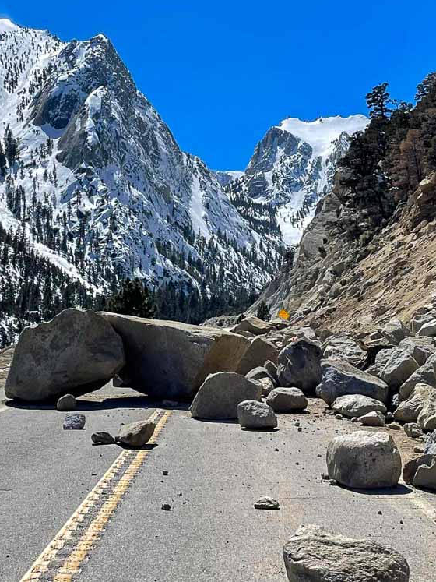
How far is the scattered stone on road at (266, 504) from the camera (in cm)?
769.5
